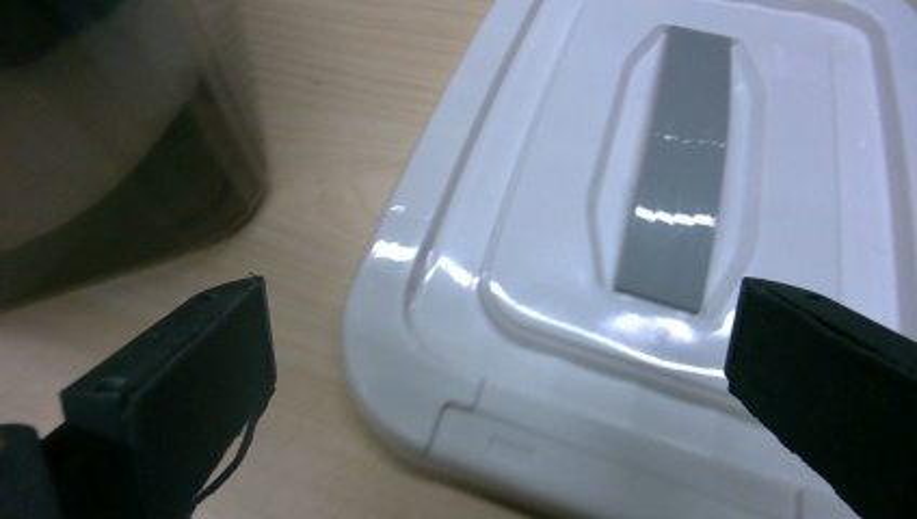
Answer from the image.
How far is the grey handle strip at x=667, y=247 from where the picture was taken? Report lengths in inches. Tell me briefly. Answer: 6.0 in.
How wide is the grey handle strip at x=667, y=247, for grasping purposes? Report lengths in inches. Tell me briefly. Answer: 1.1 in wide.
